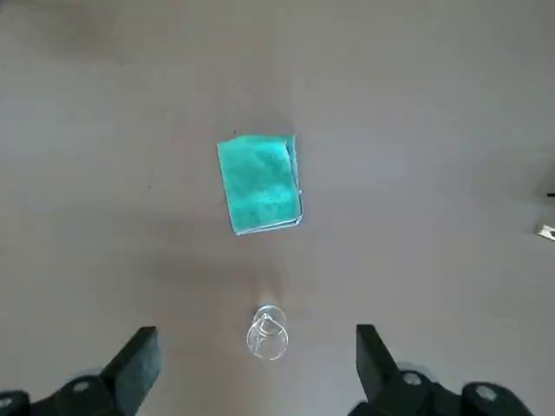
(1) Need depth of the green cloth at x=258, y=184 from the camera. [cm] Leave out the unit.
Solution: 52.0
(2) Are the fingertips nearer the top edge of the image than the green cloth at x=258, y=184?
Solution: no
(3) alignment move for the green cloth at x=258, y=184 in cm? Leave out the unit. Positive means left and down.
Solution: +2.4, -5.1
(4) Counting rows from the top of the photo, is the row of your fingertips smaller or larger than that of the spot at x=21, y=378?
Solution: smaller
